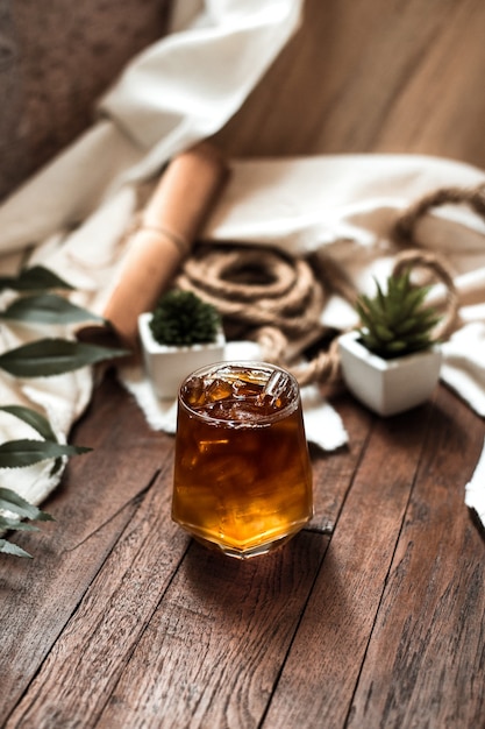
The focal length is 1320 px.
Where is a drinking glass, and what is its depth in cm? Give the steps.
Position in the image: (242, 458)
Opposite edges: (237, 362), (244, 558)
Size in the image = √((244 − 237)² + (558 − 362)²) = 196 px
True size ≈ 11.6 cm
Depth = focal length × true size ÷ size in the image = 1320 × 11.6 ÷ 196 = 78.1 cm
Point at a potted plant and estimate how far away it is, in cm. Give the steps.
Position in the image: (392, 348)
Opposite edges: (383, 415), (405, 270)
Size in the image = √((405 − 383)² + (415 − 270)²) = 147 px
True size ≈ 10.2 cm
Depth = focal length × true size ÷ size in the image = 1320 × 10.2 ÷ 147 = 91.6 cm
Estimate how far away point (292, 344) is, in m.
1.002
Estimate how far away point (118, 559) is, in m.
0.812
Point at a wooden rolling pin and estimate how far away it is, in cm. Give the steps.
Position in the image: (162, 240)
Opposite edges: (106, 340), (211, 147)
Size in the image = √((211 − 106)² + (340 − 147)²) = 220 px
True size ≈ 17.5 cm
Depth = focal length × true size ÷ size in the image = 1320 × 17.5 ÷ 220 = 105.0 cm
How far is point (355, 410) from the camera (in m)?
0.943
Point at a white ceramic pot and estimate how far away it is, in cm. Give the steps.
Position in the image: (389, 376)
Opposite edges: (341, 365), (435, 386)
Size in the image = √((435 − 341)² + (386 − 365)²) = 96 px
True size ≈ 6.7 cm
Depth = focal length × true size ÷ size in the image = 1320 × 6.7 ÷ 96 = 92.1 cm
